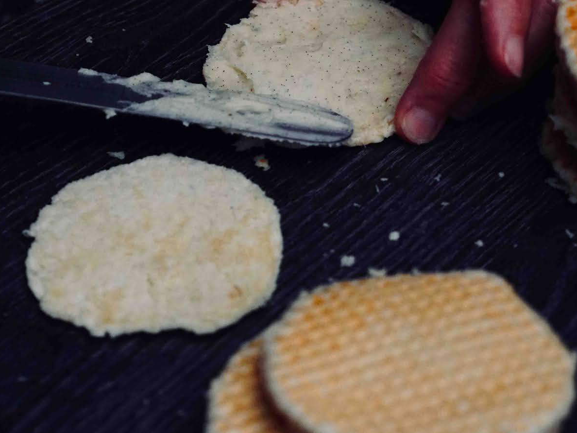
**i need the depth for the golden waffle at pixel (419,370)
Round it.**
47cm

